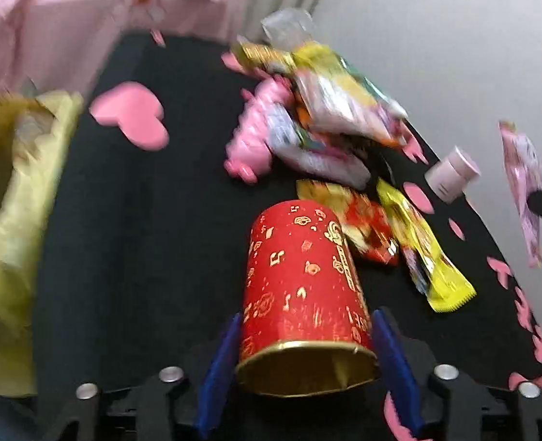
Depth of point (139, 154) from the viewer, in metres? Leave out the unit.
0.19
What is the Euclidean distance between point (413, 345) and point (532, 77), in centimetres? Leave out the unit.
90
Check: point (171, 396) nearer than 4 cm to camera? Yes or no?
no
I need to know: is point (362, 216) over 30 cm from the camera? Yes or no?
no
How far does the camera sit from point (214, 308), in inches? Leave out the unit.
6
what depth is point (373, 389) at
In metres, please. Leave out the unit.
0.15
